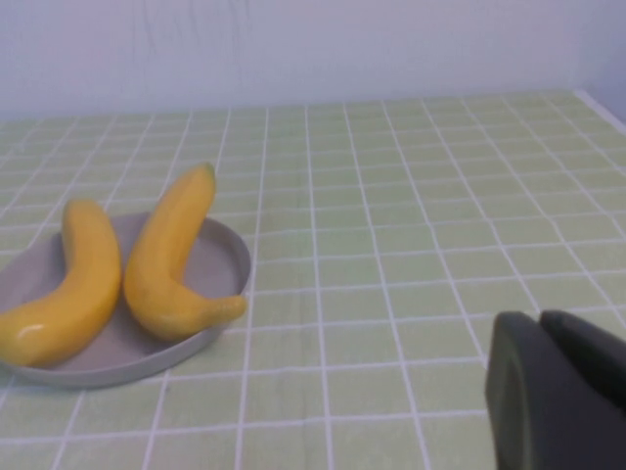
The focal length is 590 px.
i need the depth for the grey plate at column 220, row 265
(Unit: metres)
Depth: 0.460 metres.

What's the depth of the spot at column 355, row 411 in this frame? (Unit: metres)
It's roughly 0.337 metres from the lens.

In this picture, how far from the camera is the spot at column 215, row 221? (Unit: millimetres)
Maybe 479 millimetres.

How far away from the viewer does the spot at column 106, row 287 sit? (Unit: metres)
Roughly 0.394 metres.

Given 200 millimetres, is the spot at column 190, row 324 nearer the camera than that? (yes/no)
No.

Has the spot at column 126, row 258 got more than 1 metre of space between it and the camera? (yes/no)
No.

